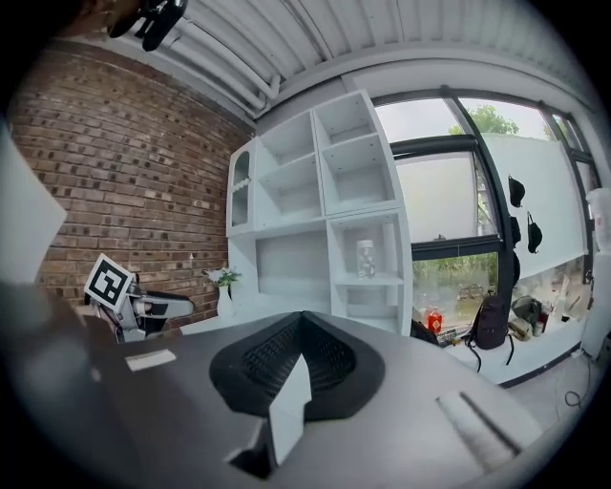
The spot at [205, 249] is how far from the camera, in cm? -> The camera is 87.6 cm from the spot at [205, 249].
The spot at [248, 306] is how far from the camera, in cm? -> The camera is 94.9 cm from the spot at [248, 306].
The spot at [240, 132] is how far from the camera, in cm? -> The camera is 116.3 cm from the spot at [240, 132].
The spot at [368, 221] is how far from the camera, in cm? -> The camera is 55.6 cm from the spot at [368, 221].
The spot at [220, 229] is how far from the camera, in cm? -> The camera is 98.3 cm from the spot at [220, 229].
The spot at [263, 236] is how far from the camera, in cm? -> The camera is 97.0 cm from the spot at [263, 236].
